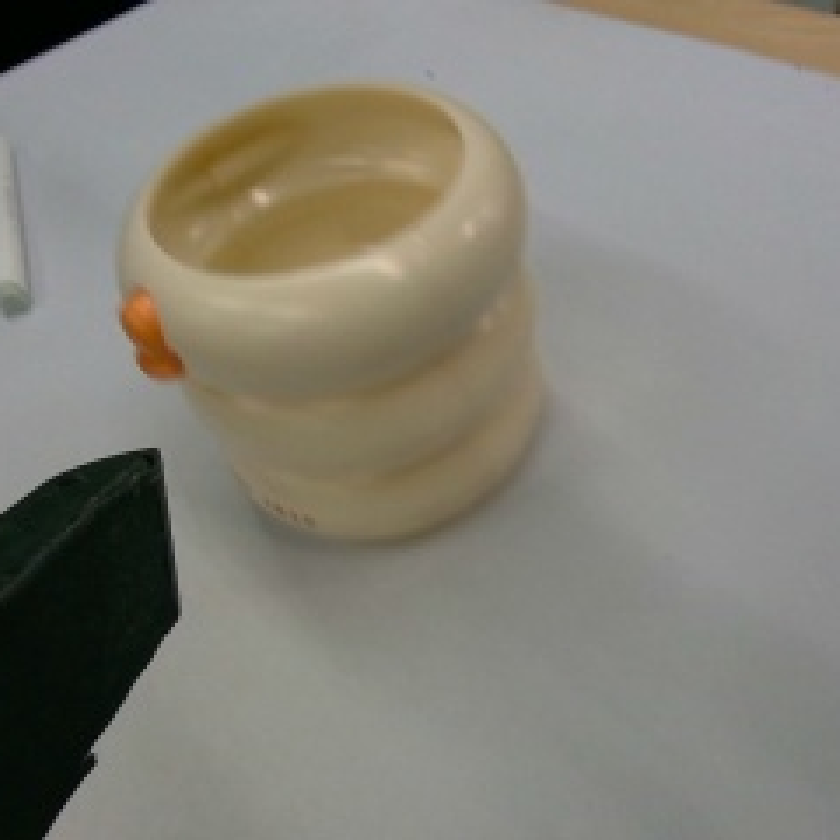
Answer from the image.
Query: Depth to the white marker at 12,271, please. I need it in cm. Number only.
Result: 32.4
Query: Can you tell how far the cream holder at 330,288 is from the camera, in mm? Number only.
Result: 157
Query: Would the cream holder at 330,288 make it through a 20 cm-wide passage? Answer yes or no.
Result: yes
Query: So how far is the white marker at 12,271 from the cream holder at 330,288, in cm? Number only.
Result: 24.0
